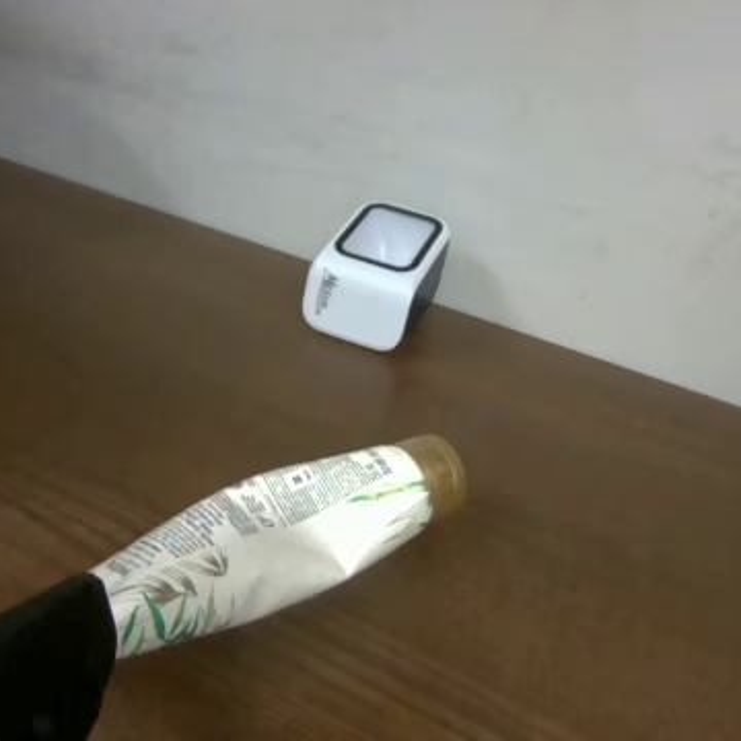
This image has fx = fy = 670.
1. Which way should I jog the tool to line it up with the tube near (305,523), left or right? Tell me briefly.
left
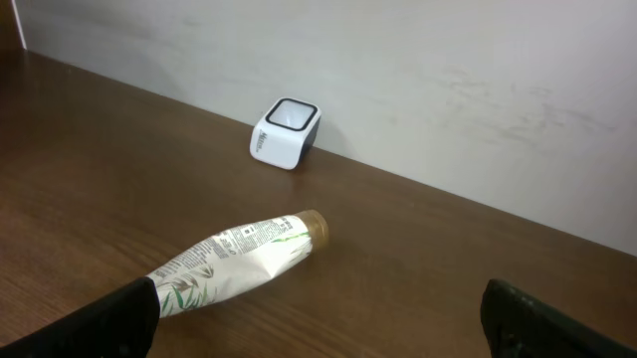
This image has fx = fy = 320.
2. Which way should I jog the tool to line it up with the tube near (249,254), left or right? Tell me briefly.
left
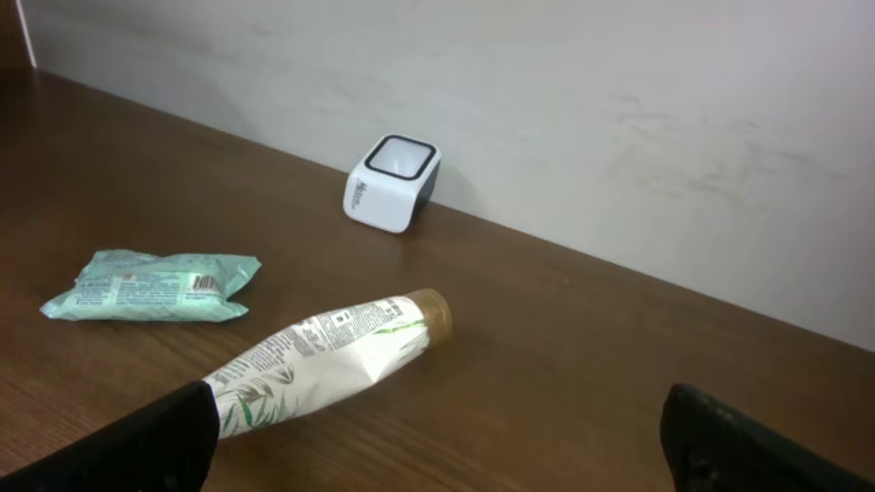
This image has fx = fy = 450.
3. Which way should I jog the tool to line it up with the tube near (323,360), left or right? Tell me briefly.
left
